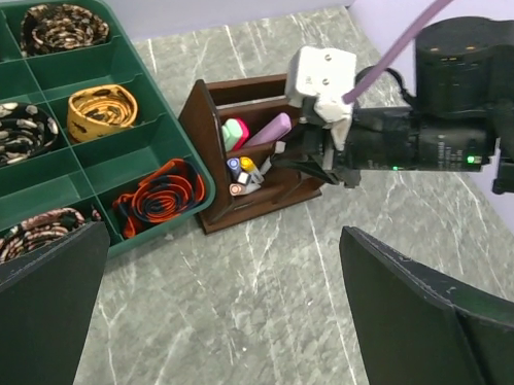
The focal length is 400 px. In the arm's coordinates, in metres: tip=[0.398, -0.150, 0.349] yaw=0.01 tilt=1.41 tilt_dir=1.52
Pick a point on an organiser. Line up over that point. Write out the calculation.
Organiser: pixel (83, 175)
Spot straight below the gripper: (113, 348)
Gap right in the picture ≈ -0.063 m
Gap up in the picture ≈ 0.154 m
Picture right, in the arm's axes = (cos(yaw), sin(yaw)) = (cos(0.01), sin(0.01)) = (1.000, 0.010)
Picture up, in the arm's axes = (-sin(yaw), cos(yaw)) = (-0.010, 1.000)
Move = gap right * picture right + gap up * picture up = -0.063 * (1.000, 0.010) + 0.154 * (-0.010, 1.000) = (-0.065, 0.153) m
New position = tip + move = (0.398, -0.150) + (-0.065, 0.153) = (0.333, 0.003) m
Length of the move = sqrt((-0.065)^2 + 0.153^2) = 0.166 m
Already lined up (within 0.02 m)? 0.166 >= 0.02, so no
